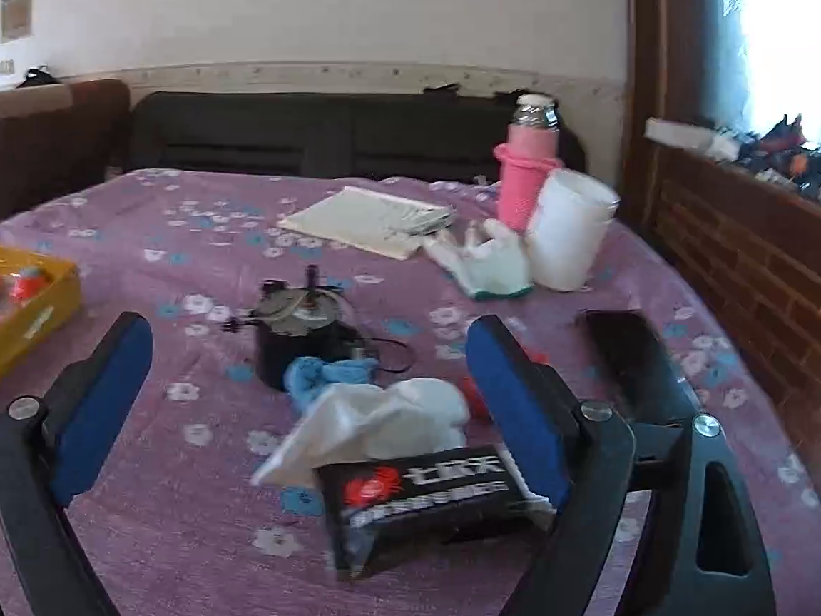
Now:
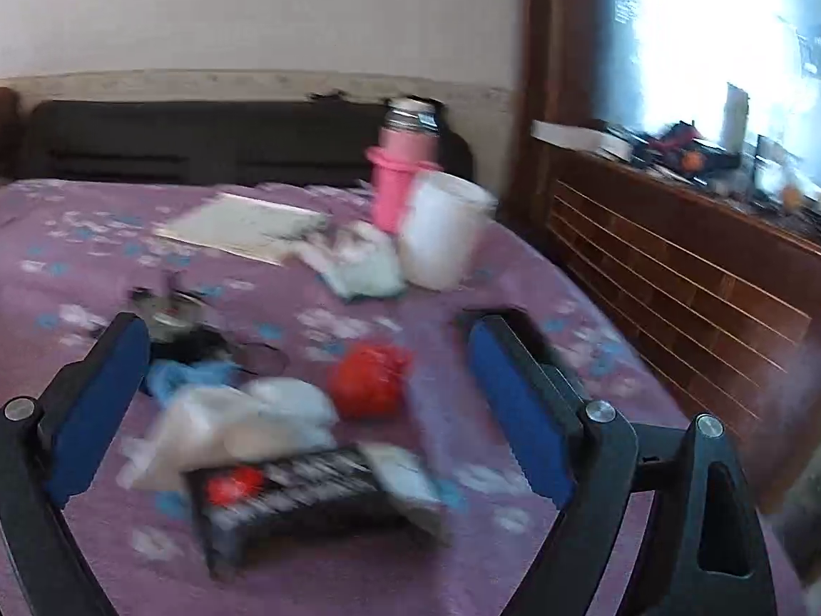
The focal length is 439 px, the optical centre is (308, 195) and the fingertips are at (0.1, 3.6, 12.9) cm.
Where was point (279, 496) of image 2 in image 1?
[415, 496]
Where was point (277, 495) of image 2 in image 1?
[413, 495]
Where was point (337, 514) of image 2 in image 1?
[471, 515]
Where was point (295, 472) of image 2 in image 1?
[432, 473]
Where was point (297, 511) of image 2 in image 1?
[434, 512]
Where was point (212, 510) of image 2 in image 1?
[346, 509]
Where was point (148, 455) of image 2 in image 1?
[282, 451]
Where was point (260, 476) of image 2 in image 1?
[398, 476]
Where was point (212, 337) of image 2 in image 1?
[347, 333]
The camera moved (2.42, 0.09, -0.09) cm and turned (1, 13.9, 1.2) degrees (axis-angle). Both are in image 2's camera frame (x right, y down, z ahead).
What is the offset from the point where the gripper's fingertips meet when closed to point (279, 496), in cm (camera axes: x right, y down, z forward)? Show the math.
In image 1: (415, 496)
Lens distortion: too large to triangulate
Depth by eye ≈ 15.6 cm
Right of the camera ≈ -1.3 cm
Down from the camera ≈ 12.9 cm
Offset = (right, down, depth) - fingertips = (-1.3, 12.9, 15.6) - (0.1, 3.6, 12.9) = (-1.4, 9.3, 2.7) cm
If I closed now, would that point be between the fingertips? no
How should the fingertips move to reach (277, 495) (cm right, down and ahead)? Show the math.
In image 1: (413, 495)
Lens distortion: too large to triangulate
Depth by eye ≈ 15.7 cm
Right of the camera ≈ -1.4 cm
Down from the camera ≈ 12.9 cm
Offset = (right, down, depth) - fingertips = (-1.4, 12.9, 15.7) - (0.1, 3.6, 12.9) = (-1.5, 9.3, 2.8) cm
If I closed now, would that point be between the fingertips? no
